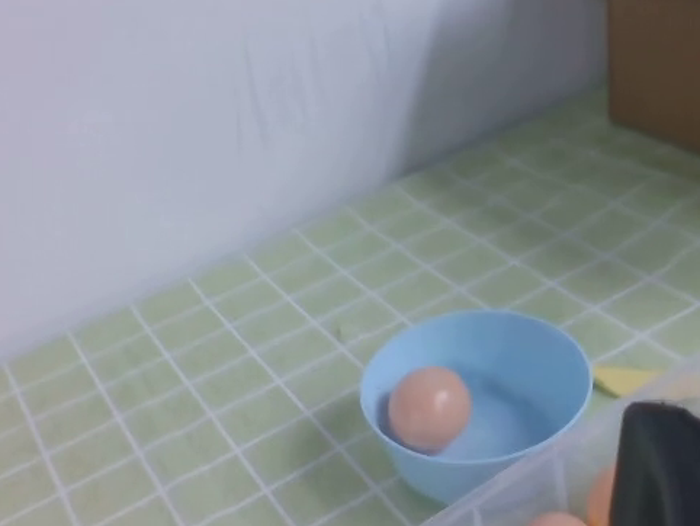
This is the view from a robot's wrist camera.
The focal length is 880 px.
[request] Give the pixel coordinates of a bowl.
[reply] (532, 384)
